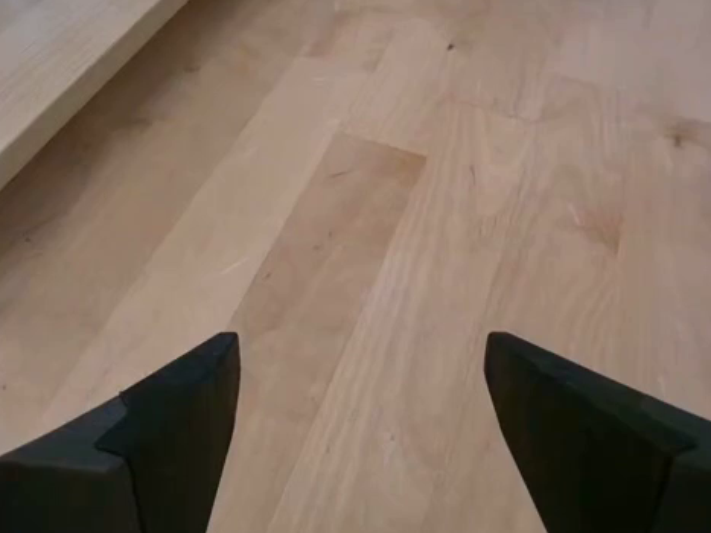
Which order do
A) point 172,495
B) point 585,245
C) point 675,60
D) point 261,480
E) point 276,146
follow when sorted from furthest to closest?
point 675,60 → point 276,146 → point 585,245 → point 261,480 → point 172,495

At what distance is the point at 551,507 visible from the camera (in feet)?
0.274

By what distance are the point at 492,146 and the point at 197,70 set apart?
0.170 metres

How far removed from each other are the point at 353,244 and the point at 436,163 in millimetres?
64

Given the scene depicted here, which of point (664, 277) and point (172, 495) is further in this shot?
point (664, 277)

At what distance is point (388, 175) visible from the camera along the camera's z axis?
0.792 ft

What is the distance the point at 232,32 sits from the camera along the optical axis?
11.77 inches

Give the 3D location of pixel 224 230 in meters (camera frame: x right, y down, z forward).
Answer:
(-0.059, -0.016, 0.219)

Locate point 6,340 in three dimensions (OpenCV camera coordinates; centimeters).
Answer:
(-14.0, 3.0, 18.5)

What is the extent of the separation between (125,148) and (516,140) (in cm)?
19.9

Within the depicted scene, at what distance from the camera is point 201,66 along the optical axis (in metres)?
0.280

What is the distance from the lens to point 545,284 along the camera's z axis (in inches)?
8.39

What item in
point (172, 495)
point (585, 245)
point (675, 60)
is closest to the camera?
point (172, 495)

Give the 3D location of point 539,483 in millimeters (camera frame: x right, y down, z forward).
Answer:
(32, 38, 87)

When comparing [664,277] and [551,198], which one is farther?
[551,198]

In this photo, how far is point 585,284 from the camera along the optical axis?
214 millimetres

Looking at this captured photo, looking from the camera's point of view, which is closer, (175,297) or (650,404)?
(650,404)

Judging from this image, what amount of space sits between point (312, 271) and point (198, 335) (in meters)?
0.054

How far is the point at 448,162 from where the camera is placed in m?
0.248

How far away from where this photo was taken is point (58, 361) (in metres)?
0.182

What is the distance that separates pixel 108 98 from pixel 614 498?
28.7 centimetres

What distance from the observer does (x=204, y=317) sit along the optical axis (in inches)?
7.70

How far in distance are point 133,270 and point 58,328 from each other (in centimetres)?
3.7
